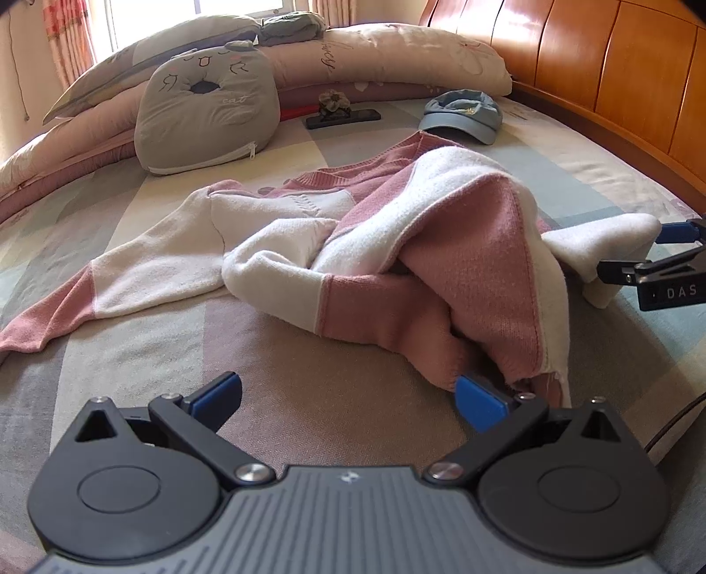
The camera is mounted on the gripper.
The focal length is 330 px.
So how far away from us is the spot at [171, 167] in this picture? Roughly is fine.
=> About 51 cm
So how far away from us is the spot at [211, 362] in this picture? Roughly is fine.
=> About 24 cm
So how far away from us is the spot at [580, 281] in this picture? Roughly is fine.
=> About 28 cm
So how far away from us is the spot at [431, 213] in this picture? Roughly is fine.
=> About 18 cm
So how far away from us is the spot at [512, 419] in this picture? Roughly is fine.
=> About 8 cm
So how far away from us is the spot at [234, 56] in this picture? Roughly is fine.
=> About 53 cm
